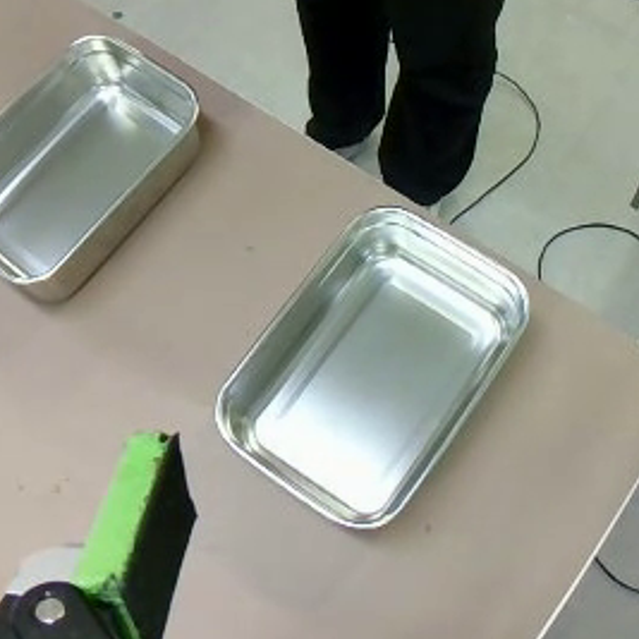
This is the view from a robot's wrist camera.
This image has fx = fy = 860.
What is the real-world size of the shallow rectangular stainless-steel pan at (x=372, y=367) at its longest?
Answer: about 18.9 centimetres
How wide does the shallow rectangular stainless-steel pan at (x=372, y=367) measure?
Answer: about 13.2 centimetres
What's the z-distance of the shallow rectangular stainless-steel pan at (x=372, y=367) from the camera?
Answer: about 55.8 centimetres
